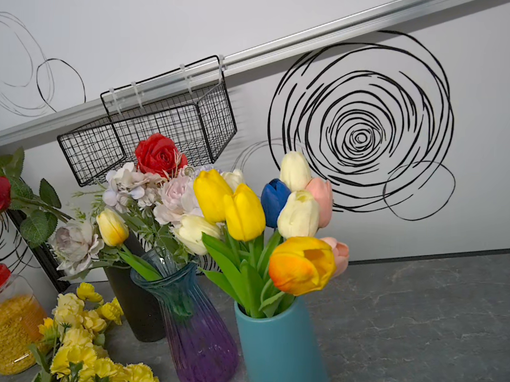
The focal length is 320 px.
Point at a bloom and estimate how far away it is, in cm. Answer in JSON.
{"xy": [301, 264], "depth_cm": 17.1}
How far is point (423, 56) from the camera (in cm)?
51.3
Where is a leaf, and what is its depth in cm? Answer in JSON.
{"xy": [47, 192], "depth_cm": 45.0}
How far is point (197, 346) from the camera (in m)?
0.48
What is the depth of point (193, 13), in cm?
56.0
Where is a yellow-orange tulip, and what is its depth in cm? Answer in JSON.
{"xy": [244, 212], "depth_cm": 26.1}
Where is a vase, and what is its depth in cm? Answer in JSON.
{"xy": [282, 357], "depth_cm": 32.4}
